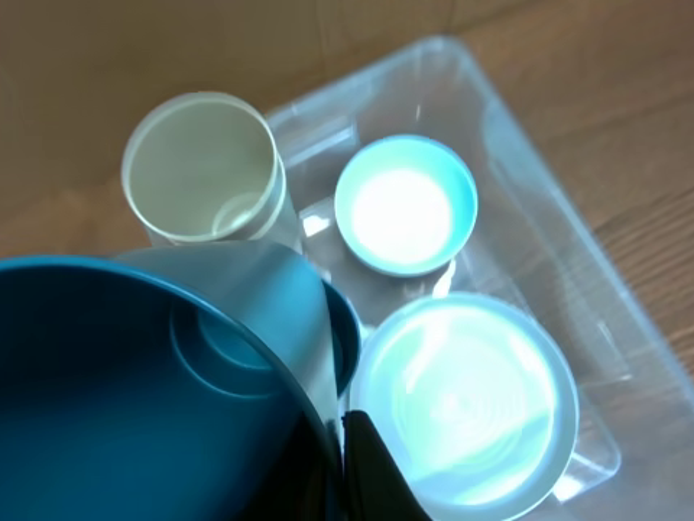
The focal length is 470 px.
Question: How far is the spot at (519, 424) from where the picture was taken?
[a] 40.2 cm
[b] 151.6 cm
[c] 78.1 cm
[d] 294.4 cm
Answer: [a]

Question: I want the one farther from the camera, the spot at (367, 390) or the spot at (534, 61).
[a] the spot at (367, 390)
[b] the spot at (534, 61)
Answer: [b]

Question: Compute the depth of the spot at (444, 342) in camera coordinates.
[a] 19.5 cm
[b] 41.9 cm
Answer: [b]

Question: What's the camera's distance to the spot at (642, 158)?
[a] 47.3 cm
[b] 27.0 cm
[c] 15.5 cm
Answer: [a]

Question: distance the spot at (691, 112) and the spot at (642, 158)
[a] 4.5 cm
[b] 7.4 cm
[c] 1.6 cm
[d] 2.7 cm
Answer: [b]

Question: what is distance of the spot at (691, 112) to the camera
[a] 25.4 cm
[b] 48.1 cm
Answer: [b]

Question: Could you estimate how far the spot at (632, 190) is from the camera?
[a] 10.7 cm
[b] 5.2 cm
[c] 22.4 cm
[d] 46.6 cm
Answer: [d]

